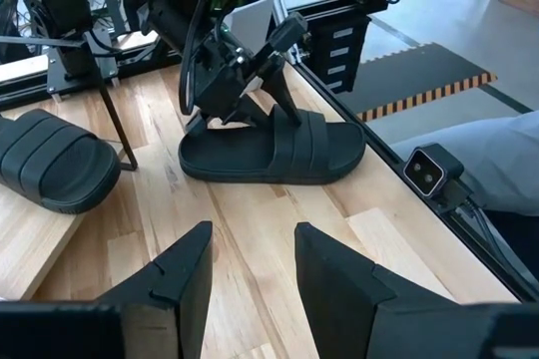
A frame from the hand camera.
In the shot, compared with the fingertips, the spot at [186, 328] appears lower.
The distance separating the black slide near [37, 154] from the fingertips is 32.3 cm.
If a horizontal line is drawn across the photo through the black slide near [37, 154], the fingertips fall below it.
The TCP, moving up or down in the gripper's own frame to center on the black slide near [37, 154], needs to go 3.4 cm down.
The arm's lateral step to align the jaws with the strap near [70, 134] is 19.2 cm left.
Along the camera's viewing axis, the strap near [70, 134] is 36.9 cm out.
